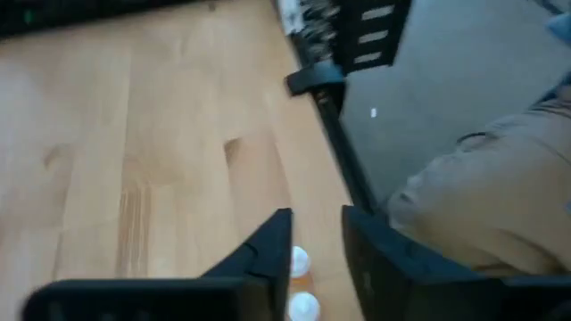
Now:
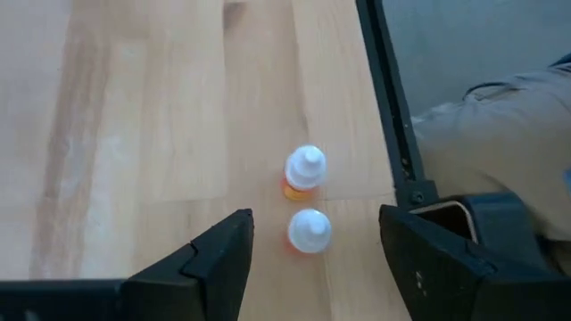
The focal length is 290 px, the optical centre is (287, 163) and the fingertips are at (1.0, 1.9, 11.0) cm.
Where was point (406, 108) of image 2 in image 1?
[371, 192]
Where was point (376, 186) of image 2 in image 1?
[342, 262]
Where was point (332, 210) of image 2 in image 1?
[321, 289]
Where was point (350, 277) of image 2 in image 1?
out of view
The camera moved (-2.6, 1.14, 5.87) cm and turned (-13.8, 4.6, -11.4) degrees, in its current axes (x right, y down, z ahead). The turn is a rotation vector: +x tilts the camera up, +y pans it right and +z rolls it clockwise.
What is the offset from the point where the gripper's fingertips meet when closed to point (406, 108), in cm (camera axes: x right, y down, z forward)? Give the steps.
Same point in image 1: (371, 192)
Lens distortion: small
Without the rotation = (371, 192) rotated by (13.8, -4.6, 11.4) degrees = (346, 136)
Parallax in x = 346 - 406 = -60 px
Pixels from centre = 346 - 287 = 59 px
Depth = (focal length * move right - pixels from centre * move ahead) / parallax = (290 * (-2.6) - 59 * 5.87) / (-60) = (-754 - 346.33) / (-60) = -1100.33 / (-60) = 18.3 cm
Right of the camera = (x - centre x) * depth / focal length = (406 - 287) * 18.3 / 290 = 7.5 cm
Down from the camera = (y - centre y) * depth / focal length = (108 - 163) * 18.3 / 290 = -3.5 cm
Offset = (right, down, depth) - fingertips = (7.5, -3.5, 18.3) - (1.0, 1.9, 11.0) = (6.5, -5.4, 7.3) cm
Would closing now pinch that exact spot? no
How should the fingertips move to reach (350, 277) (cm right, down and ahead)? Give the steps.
Same point in image 1: out of view, so can't triangulate
Depth by eye ≈ 14.6 cm
Right of the camera = (x - centre x) * depth / focal length = (350 - 287) * 14.6 / 290 = 3.2 cm
Down from the camera = (y - centre y) * depth / focal length = (277 - 163) * 14.6 / 290 = 5.7 cm
Offset = (right, down, depth) - fingertips = (3.2, 5.7, 14.6) - (1.0, 1.9, 11.0) = (2.2, 3.8, 3.6) cm
Would closing now pinch that exact spot? no
